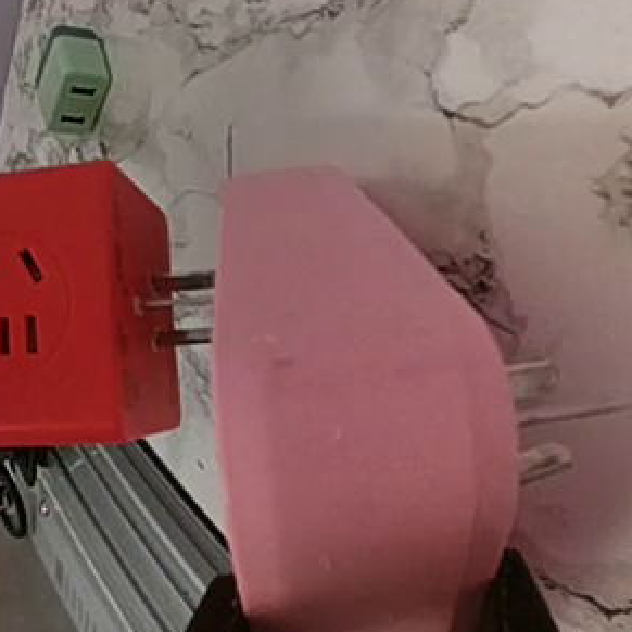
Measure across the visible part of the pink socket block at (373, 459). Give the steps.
True span ≈ 2.9 cm
Endpoints: (222, 468), (516, 451)
Apparent span = √((516 − 222)² + (468 − 451)²) = 294 px
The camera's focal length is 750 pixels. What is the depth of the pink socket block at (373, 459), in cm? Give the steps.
Distance = focal length × true span / apparent span = 750 × 2.9 / 294 = 7.4 cm
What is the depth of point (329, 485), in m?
0.069
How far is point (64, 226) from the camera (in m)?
0.148
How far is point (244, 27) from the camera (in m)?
0.252
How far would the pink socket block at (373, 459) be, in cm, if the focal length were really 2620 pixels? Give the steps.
Distance = focal length × true span / apparent span = 2620 × 2.9 / 294 = 25.8 cm
